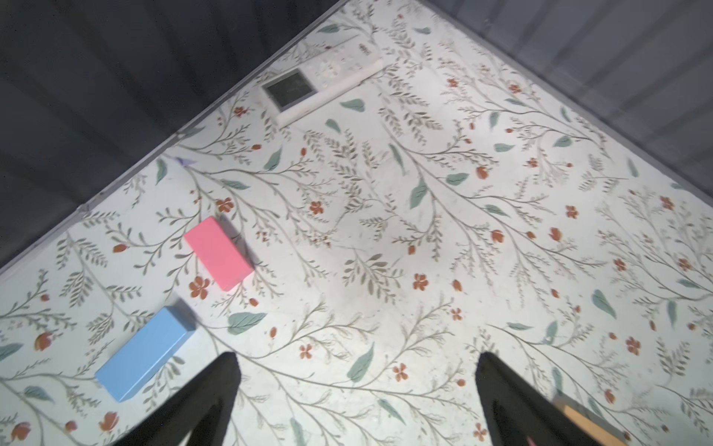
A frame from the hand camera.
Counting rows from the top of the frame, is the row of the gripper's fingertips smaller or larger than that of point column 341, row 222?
The row number is larger for the gripper's fingertips.
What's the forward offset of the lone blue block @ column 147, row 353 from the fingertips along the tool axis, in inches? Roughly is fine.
Still 3 inches.
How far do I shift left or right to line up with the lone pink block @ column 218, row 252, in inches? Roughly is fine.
Estimate: 5 inches to the left.
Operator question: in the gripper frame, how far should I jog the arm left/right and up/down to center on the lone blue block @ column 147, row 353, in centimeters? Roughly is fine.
You'd move 16 centimeters to the left and 8 centimeters down.
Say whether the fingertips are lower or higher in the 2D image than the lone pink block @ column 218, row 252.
In the 2D image, the fingertips appear lower than the lone pink block @ column 218, row 252.
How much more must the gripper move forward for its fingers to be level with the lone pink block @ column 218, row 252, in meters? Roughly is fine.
0.12 meters ahead.
